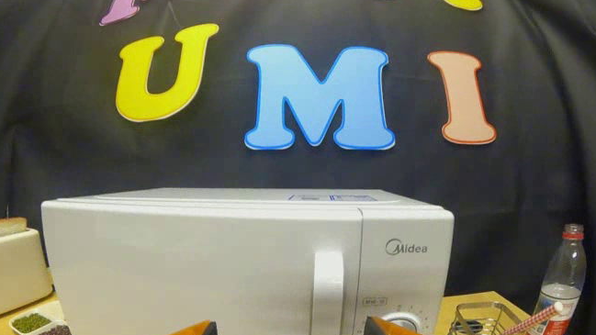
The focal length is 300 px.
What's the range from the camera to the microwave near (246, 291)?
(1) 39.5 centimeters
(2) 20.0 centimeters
2
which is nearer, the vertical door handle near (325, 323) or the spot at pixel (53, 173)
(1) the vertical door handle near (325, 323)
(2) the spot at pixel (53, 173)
1
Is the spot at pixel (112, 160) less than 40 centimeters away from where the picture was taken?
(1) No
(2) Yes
1
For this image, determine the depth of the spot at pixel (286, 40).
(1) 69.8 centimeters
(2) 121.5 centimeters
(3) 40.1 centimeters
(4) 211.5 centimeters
1
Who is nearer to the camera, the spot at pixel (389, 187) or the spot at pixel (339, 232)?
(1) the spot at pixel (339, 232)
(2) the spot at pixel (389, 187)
1
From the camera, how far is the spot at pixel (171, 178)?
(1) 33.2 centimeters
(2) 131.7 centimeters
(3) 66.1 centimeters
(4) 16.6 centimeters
3
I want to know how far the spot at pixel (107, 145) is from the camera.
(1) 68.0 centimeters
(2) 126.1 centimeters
1
